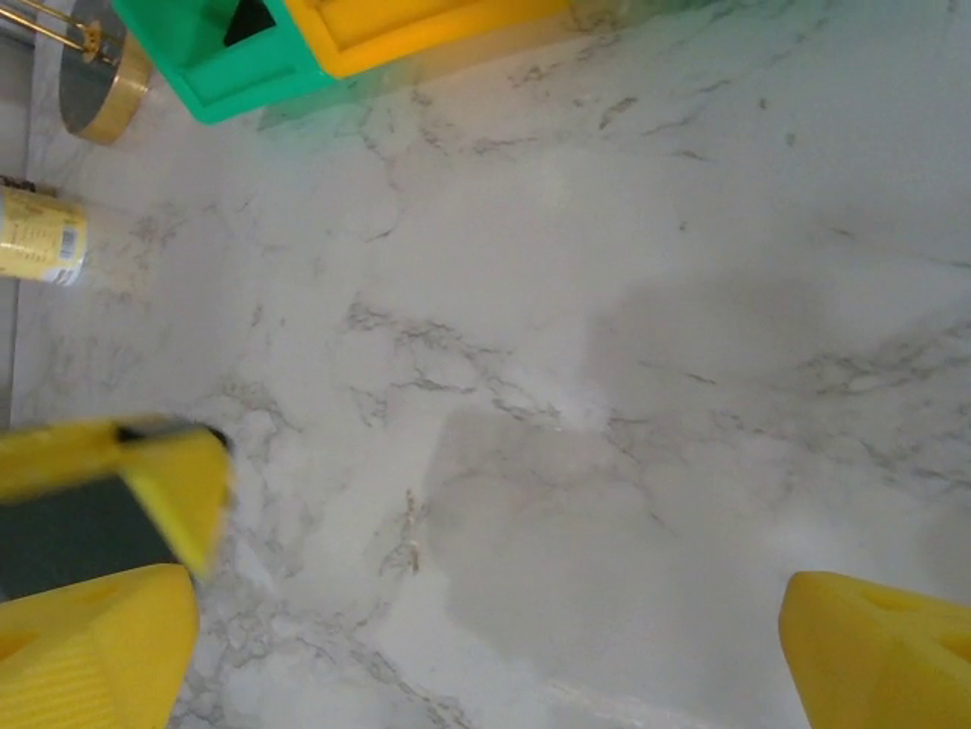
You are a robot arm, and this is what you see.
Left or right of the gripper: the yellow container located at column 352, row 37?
left
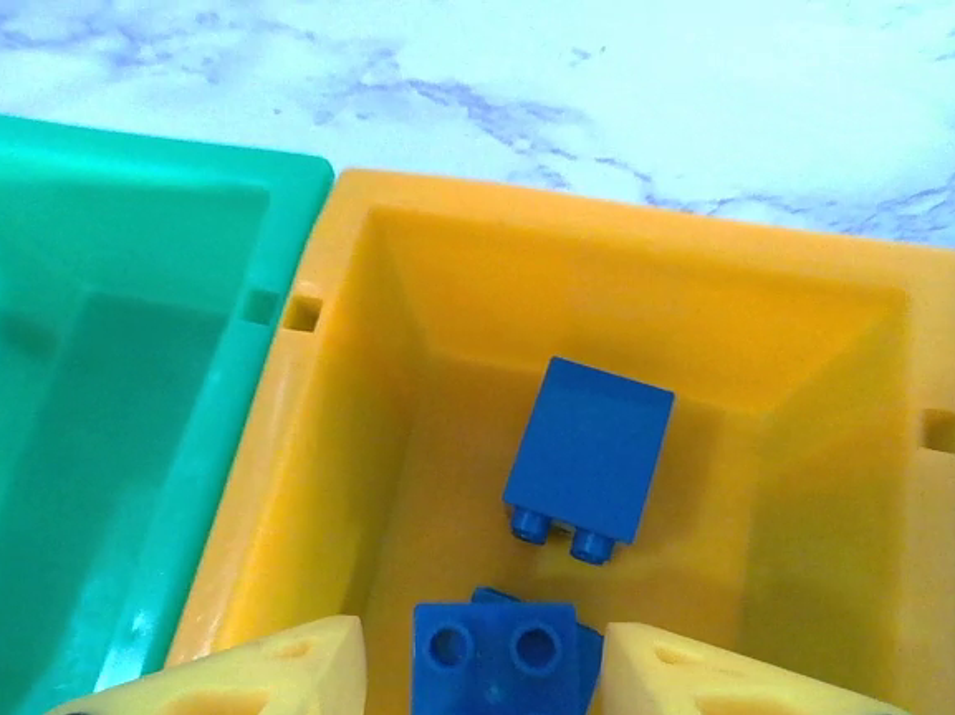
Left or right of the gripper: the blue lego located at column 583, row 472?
right
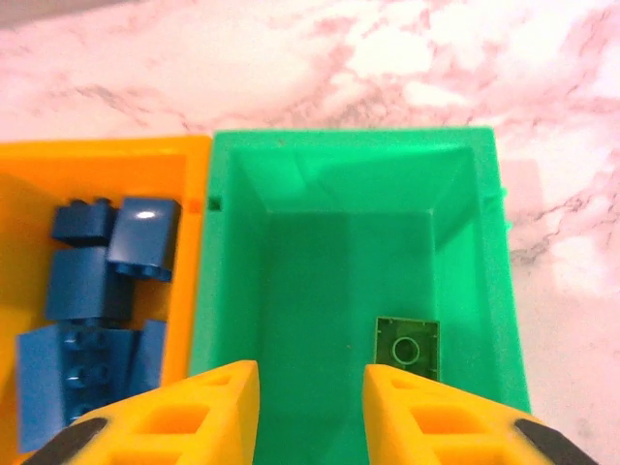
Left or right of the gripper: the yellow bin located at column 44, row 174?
left
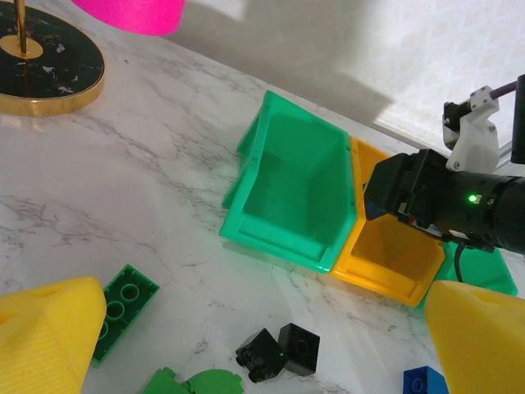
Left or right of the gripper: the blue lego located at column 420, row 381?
right
